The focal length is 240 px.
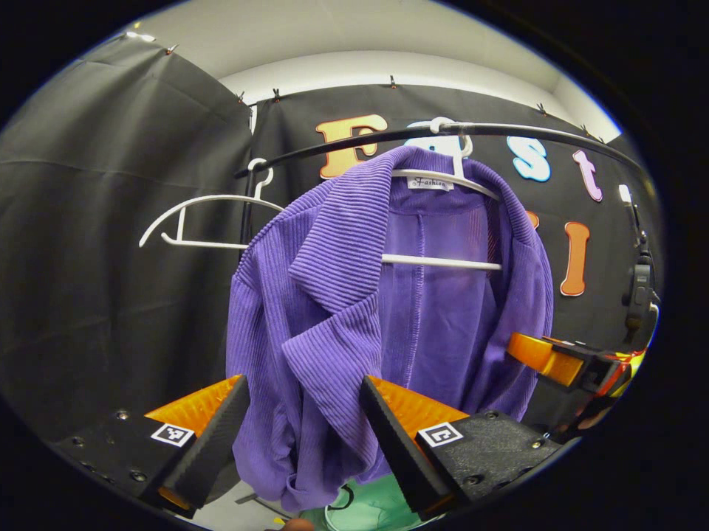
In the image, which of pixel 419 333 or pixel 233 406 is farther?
pixel 419 333

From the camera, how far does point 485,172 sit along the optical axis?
205 millimetres

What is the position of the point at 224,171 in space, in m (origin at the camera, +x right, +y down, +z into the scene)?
(-0.428, -0.376, 0.662)

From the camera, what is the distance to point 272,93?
30.93 inches

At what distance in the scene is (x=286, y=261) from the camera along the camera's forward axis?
161 mm

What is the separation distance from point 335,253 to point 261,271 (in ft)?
0.182

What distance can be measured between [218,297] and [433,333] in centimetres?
63.7

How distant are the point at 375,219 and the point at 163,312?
55.9 cm

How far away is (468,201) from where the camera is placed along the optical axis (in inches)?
8.89

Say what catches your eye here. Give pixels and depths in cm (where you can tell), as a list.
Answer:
- empty hanger [207,221]
- white hanger [444,262]
- rail [501,130]
- hamper [376,508]
- jacket [399,295]: 22.4 cm

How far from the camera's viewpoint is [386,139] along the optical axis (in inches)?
9.98

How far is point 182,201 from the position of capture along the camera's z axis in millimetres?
487

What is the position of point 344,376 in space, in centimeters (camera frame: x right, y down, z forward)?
(-0.4, 8.1, 13.7)

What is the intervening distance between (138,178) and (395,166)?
0.552 metres

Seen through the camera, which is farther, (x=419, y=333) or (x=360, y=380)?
(x=419, y=333)

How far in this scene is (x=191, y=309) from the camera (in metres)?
0.513

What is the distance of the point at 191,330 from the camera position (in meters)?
0.505

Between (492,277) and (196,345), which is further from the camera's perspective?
(196,345)
